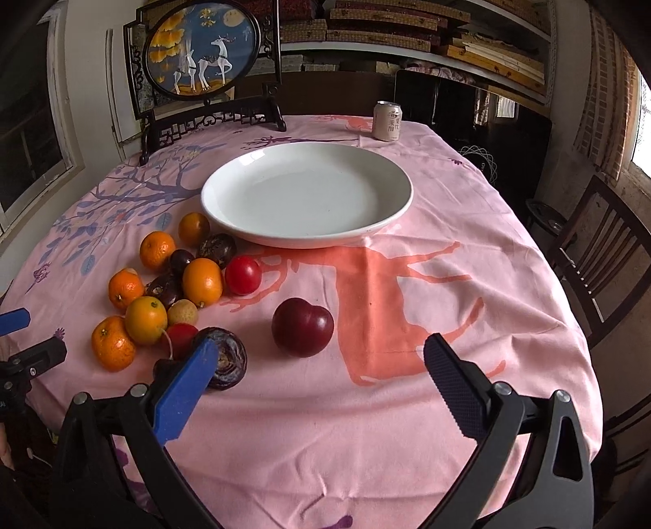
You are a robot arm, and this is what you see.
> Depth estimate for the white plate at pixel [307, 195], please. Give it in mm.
approx. 305 mm
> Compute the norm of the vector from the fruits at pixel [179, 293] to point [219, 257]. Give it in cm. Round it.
approx. 5 cm
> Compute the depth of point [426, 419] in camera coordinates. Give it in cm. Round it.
approx. 12 cm
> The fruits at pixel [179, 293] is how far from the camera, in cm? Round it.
approx. 19 cm
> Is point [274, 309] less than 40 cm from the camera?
yes
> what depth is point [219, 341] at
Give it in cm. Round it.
approx. 14 cm
